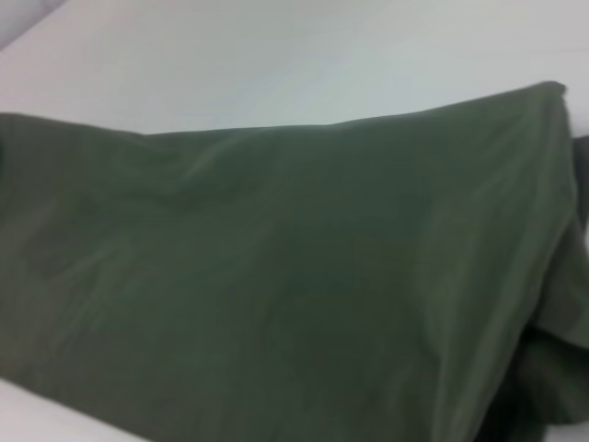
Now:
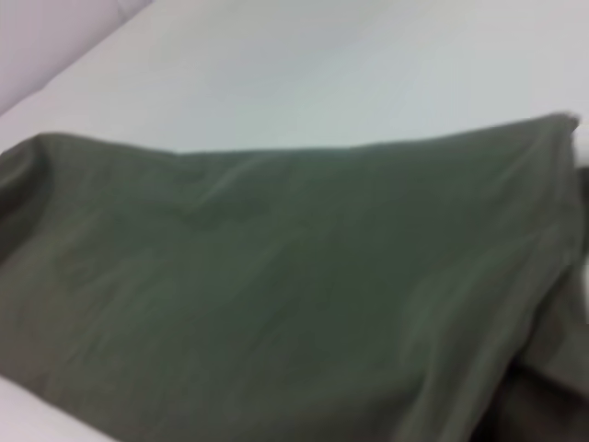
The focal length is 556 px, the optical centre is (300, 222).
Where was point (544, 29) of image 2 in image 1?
[517, 46]
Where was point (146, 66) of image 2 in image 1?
[81, 59]
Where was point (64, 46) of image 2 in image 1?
out of view
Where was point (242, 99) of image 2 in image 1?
[184, 109]
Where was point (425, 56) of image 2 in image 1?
[387, 70]
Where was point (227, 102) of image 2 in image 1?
[168, 111]
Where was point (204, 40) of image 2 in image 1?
[146, 31]
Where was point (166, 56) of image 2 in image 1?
[103, 48]
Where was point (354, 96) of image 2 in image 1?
[309, 114]
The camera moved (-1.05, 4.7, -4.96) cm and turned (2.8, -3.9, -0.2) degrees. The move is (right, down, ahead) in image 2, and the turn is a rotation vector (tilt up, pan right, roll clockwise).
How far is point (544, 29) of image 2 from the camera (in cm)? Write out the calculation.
In image 1: (517, 46)
Lens distortion: small
With the camera's turn undone = (517, 46) rotated by (-2.8, 3.9, 0.2) degrees = (559, 72)
Parallax in y = 72 − 29 = 43 px
Pixels from centre = 72 − 222 = -150 px
Depth = (focal length × move down − pixels from centre × move ahead) ÷ parallax = (556 × 4.7 − (-150) × (-4.96)) ÷ 43 = (2613.2 − 744) ÷ 43 = 1869.2 ÷ 43 = 43.5 cm
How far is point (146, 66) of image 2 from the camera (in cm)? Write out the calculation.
In image 1: (81, 59)
Lens distortion: small
With the camera's turn undone = (81, 59) rotated by (-2.8, 3.9, 0.2) degrees = (127, 91)
Parallax in y = 91 − 66 = 25 px
Pixels from centre = 91 − 222 = -131 px
Depth = (focal length × move down − pixels from centre × move ahead) ÷ parallax = (556 × 4.7 − (-131) × (-4.96)) ÷ 25 = (2613.2 − 649.76) ÷ 25 = 1963.44 ÷ 25 = 78.5 cm
